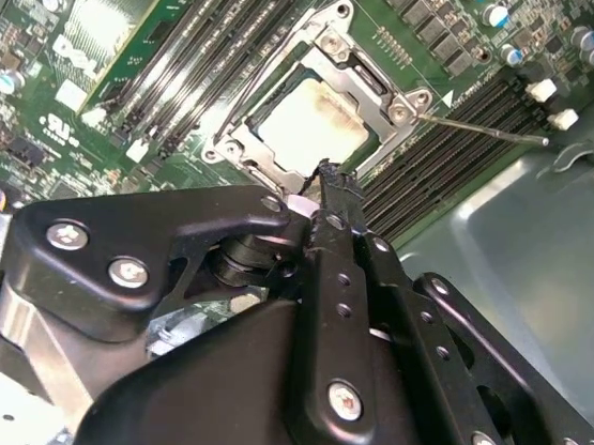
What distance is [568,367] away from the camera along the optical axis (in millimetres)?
147

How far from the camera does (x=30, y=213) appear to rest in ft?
0.227

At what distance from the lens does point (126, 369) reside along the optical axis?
6.6cm

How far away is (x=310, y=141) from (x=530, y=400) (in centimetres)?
14.7

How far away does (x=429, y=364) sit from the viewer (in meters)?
0.078

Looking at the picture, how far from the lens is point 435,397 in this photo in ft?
0.235

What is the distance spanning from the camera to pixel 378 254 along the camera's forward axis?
0.121 metres

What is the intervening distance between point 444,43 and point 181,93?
0.121 m

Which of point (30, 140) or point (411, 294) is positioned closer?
point (411, 294)

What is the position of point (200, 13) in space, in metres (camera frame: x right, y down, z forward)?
(-0.041, -0.089, 0.179)

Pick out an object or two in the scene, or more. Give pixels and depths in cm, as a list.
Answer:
- thin metal locking lever (486, 131): 20.8 cm
- silver cpu cover (366, 68): 19.3 cm

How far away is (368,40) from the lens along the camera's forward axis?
0.188 meters

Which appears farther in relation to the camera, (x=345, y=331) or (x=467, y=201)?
(x=467, y=201)

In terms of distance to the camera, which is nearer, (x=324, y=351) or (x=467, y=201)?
(x=324, y=351)

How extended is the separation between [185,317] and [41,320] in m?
0.250

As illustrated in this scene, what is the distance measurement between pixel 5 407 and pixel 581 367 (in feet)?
0.812

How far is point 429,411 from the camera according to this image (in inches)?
2.81

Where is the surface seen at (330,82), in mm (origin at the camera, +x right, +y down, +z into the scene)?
(15, -63, 192)
